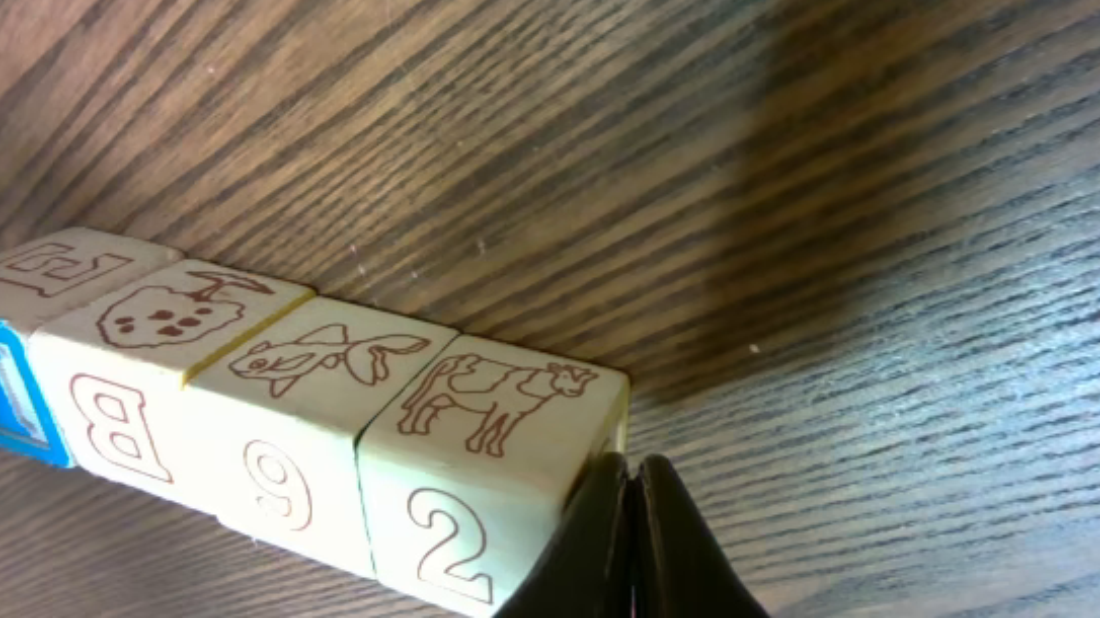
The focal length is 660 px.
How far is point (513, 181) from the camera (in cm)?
9.9
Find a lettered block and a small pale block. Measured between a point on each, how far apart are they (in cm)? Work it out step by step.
Lettered block: at (124, 347), depth ≈ 9.9 cm
Small pale block: at (296, 392), depth ≈ 9.5 cm
Gap in the image plane ≈ 2.9 cm
Depth gap = 9.9 - 9.5 = 0.4 cm
Straight-line distance = √(gap in the image plane² + depth gap²) = √(2.9² + 0.4²) = 2.9 cm
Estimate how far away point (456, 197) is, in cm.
10.3
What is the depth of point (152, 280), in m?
0.117
